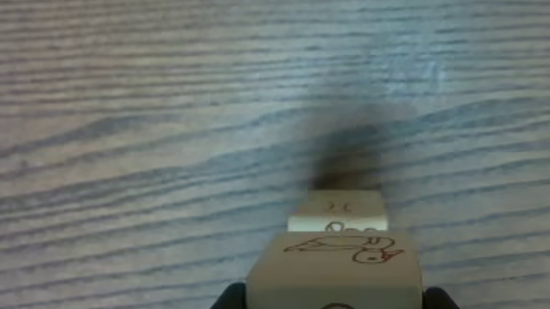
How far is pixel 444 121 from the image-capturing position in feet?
0.655

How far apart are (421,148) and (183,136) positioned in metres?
0.101

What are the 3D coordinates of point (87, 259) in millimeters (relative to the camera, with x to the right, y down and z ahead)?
(-78, 44, 227)

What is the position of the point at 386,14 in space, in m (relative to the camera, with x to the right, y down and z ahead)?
(0.047, -0.059, 0.201)

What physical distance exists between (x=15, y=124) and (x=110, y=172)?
46 mm

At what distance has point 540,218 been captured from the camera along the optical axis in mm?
195

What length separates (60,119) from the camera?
0.742 feet

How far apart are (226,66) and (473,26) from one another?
106 millimetres

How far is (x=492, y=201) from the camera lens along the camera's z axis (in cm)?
19.8

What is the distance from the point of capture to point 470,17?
19.6cm

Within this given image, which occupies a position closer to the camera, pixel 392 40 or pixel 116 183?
pixel 392 40

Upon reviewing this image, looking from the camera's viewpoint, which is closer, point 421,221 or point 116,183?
point 421,221

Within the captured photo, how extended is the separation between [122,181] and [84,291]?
0.050m

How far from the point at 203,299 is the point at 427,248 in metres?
0.098

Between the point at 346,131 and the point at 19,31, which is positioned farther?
the point at 19,31

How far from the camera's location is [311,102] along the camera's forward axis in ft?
0.684

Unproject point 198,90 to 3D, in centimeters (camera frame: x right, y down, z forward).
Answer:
(-3.1, -2.7, 21.6)

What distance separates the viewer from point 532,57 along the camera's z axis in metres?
0.192

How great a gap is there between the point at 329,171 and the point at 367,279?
0.424 feet

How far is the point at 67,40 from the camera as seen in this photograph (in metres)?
0.224

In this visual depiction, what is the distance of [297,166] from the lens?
0.692 ft
